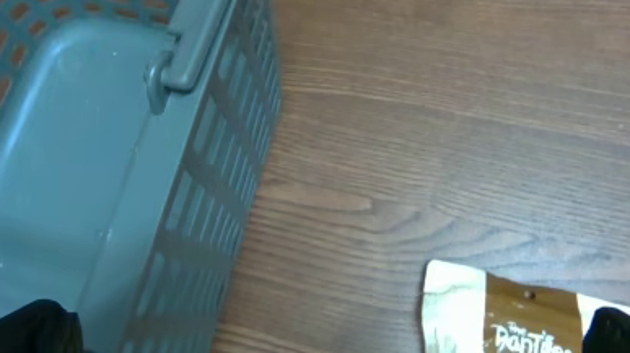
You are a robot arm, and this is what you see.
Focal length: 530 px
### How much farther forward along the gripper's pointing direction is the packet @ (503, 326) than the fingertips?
20.5 centimeters

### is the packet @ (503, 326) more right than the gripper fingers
yes

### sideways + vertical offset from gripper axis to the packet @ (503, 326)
right by 12.6 centimeters, down by 20.3 centimeters

